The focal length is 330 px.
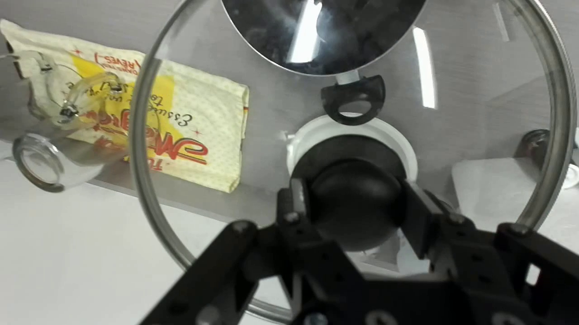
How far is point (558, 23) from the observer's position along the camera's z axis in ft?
1.35

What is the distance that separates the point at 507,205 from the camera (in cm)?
46.8

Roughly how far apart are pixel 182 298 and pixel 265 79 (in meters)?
0.51

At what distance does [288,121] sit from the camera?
593 millimetres

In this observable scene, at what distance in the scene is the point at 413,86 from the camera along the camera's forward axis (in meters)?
0.51

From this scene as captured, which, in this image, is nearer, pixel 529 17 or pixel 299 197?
pixel 299 197

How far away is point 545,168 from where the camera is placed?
0.20 meters

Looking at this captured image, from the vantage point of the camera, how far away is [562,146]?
0.19 metres

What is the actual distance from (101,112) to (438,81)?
25.05 inches

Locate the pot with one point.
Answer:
[362, 41]

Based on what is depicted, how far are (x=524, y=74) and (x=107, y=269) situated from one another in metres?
0.90

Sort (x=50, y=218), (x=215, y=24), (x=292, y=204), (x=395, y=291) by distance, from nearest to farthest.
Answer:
1. (x=395, y=291)
2. (x=292, y=204)
3. (x=215, y=24)
4. (x=50, y=218)

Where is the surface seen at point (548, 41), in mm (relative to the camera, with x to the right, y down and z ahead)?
(131, -63, 170)

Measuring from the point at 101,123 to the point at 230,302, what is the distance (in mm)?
721

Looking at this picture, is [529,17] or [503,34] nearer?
[529,17]

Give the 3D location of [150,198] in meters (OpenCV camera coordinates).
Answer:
(-0.090, 0.022, 0.215)

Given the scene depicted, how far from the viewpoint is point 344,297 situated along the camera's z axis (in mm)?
81

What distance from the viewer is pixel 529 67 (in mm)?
448
